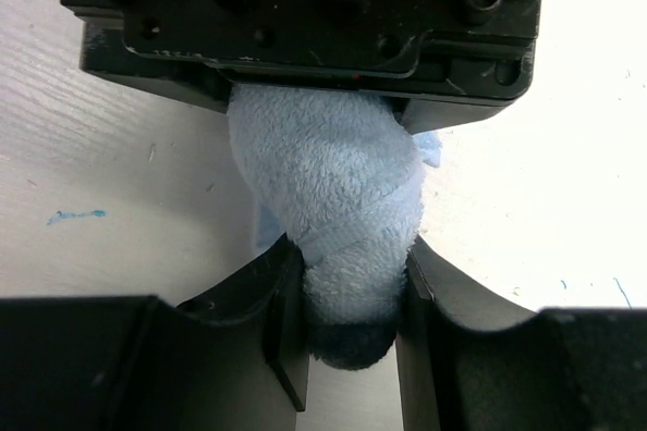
The blue towel @ [332, 169] lies roughly six centimetres from the fingertips.
